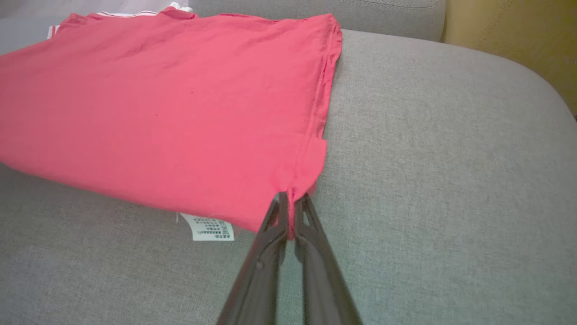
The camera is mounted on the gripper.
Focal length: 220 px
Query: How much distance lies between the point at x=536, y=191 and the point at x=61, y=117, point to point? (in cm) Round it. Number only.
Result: 47
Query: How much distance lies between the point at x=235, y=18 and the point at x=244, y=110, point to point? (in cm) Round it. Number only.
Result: 18
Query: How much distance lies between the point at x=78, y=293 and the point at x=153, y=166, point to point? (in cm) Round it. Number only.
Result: 12
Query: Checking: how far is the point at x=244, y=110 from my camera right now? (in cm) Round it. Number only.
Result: 21
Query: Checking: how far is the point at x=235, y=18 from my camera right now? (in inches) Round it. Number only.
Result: 12
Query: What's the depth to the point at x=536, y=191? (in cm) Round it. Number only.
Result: 20
